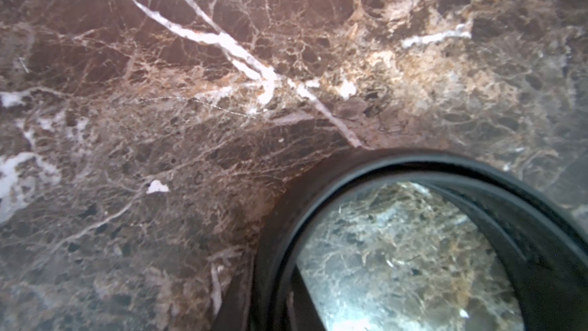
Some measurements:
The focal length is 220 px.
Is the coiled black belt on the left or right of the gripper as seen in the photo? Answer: right
